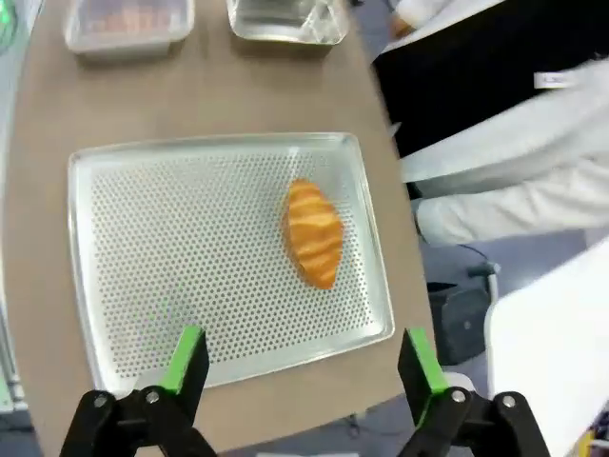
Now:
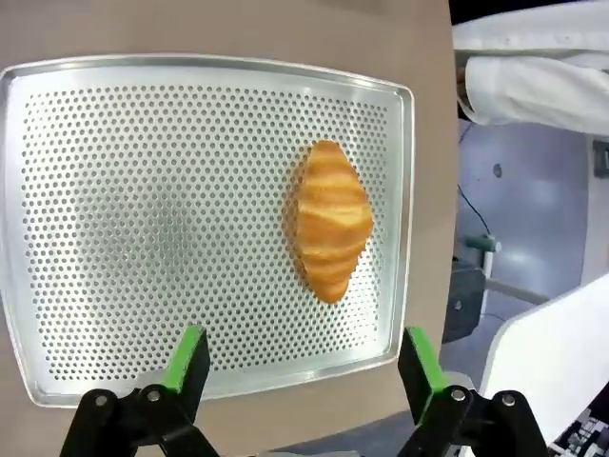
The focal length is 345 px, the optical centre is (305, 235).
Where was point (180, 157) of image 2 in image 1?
[204, 203]
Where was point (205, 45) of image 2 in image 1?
[208, 129]
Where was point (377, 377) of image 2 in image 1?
[381, 356]
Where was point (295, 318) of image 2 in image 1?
[298, 308]
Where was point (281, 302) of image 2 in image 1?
[285, 296]
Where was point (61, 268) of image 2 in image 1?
[126, 287]
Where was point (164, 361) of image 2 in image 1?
hidden
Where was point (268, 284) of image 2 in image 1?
[273, 283]
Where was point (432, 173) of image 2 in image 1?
[385, 190]
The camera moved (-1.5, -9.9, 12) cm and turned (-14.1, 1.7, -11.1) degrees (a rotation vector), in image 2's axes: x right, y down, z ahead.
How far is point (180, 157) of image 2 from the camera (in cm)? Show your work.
In image 1: (204, 203)
Lens distortion: too large to triangulate
Depth ≈ 26.9 cm
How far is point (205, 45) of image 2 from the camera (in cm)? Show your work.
In image 1: (208, 129)
Lens distortion: too large to triangulate
Depth ≈ 26.1 cm
